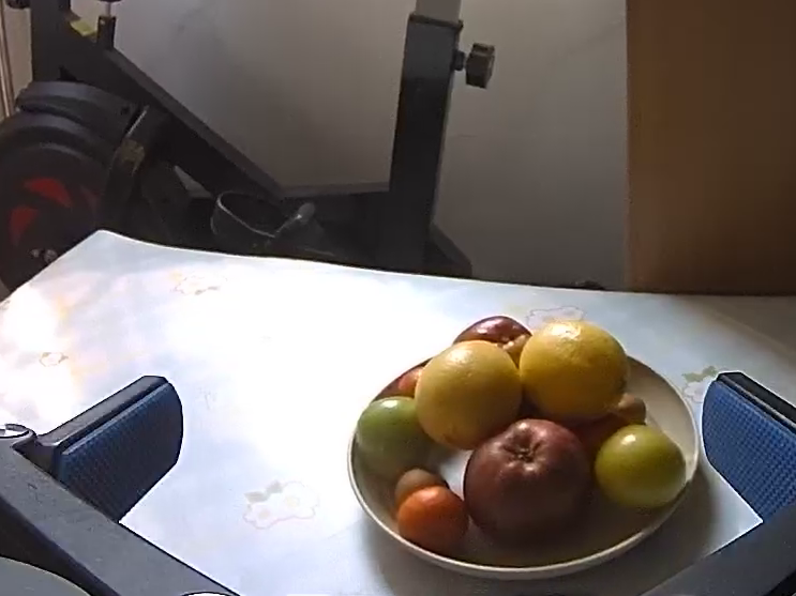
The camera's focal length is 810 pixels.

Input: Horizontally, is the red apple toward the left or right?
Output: Right.
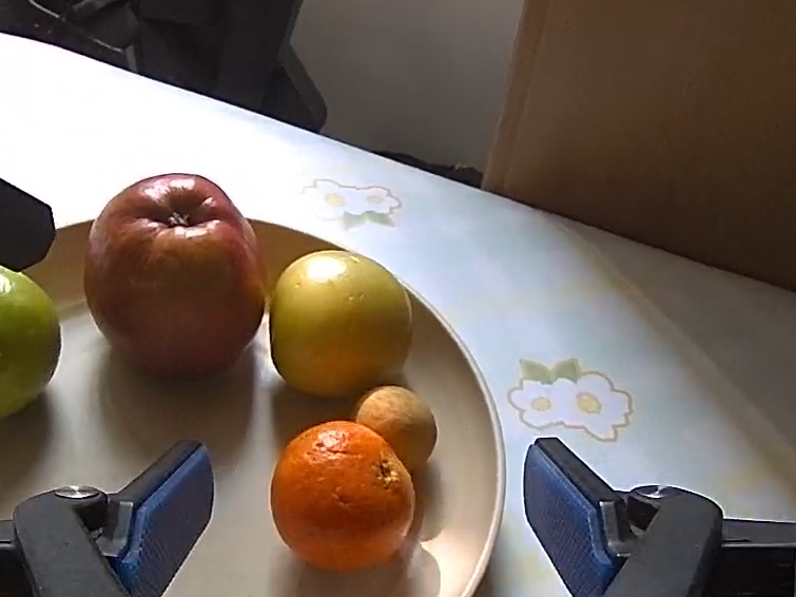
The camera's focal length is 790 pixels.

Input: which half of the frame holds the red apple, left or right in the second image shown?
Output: Left.
